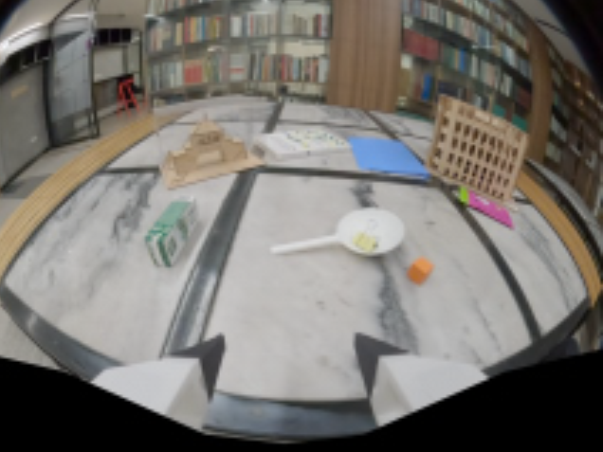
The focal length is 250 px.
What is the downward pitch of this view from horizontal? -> 37 deg.
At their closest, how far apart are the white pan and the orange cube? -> 47 millimetres.
